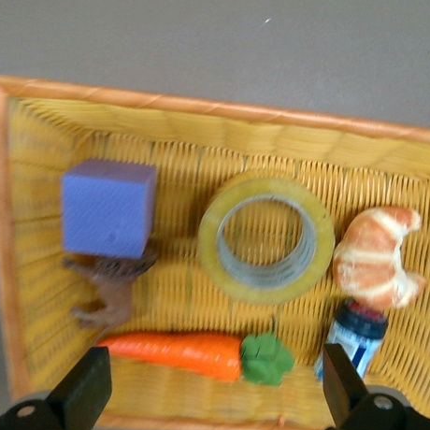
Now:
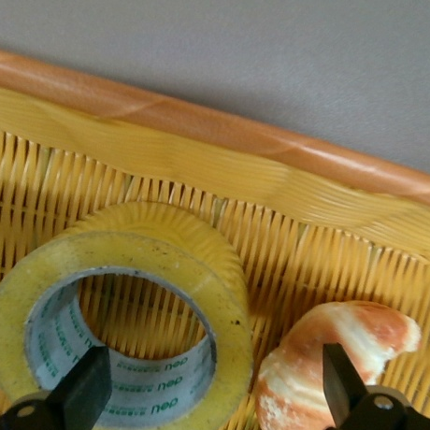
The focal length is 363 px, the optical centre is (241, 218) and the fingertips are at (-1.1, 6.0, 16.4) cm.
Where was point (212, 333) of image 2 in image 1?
[311, 225]
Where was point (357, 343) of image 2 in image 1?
[386, 225]
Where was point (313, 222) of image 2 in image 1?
[351, 165]
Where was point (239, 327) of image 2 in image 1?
[325, 219]
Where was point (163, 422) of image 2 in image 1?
[289, 281]
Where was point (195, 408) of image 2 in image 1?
[306, 269]
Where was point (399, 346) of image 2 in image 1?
[409, 224]
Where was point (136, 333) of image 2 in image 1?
[255, 250]
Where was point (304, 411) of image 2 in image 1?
[363, 265]
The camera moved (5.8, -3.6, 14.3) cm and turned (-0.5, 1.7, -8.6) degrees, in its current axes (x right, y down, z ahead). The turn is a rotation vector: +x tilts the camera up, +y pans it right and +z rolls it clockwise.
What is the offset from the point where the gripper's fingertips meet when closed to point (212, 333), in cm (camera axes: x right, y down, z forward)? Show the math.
Same point in image 1: (311, 225)
Lens distortion: small
Without the rotation = (311, 225) rotated by (0.5, -1.7, 8.6) degrees = (298, 231)
Parallax in y = 231 − 333 = -102 px
Pixels from centre = 231 − 218 = 13 px
Depth = (focal length × move down − pixels from centre × move ahead) / parallax = (363 × (-3.6) − 13 × 14.3) / (-102) = (-1306.8 − 185.9) / (-102) = -1492.7 / (-102) = 14.6 cm
Right of the camera = (x − centre x) × depth / focal length = (212 − 241) × 14.6 / 363 = -1.2 cm
Down from the camera = (y − centre y) × depth / focal length = (333 − 218) × 14.6 / 363 = 4.6 cm
From the fingertips = (right, down, depth) − fingertips = (-1.2, 4.6, 14.6) − (-1.1, 6.0, 16.4) = (-0.1, -1.4, -1.8) cm
Between the fingers? maybe
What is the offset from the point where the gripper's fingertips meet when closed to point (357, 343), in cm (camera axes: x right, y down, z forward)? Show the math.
Same point in image 1: (386, 225)
Lens distortion: small
Without the rotation = (386, 225) rotated by (0.5, -1.7, 8.6) degrees = (371, 242)
Parallax in y = 242 − 343 = -101 px
Pixels from centre = 242 − 218 = 24 px
Depth = (focal length × move down − pixels from centre × move ahead) / parallax = (363 × (-3.6) − 24 × 14.3) / (-101) = (-1306.8 − 343.2) / (-101) = -1650 / (-101) = 16.3 cm
Right of the camera = (x − centre x) × depth / focal length = (357 − 241) × 16.3 / 363 = 5.2 cm
Down from the camera = (y − centre y) × depth / focal length = (343 − 218) × 16.3 / 363 = 5.6 cm
From the fingertips = (right, down, depth) − fingertips = (5.2, 5.6, 16.3) − (-1.1, 6.0, 16.4) = (6.3, -0.4, -0.1) cm
Between the fingers? no
